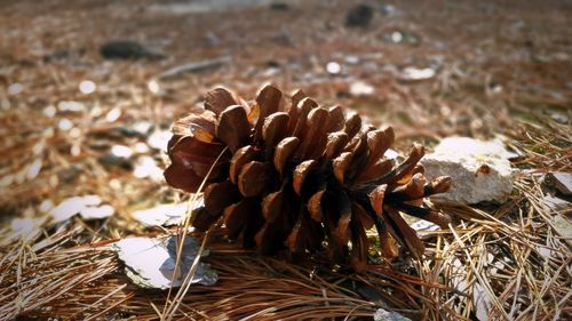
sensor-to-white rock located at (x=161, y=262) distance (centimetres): 21.4
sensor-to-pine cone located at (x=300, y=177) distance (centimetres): 20.0
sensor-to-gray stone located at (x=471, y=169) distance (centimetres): 23.7
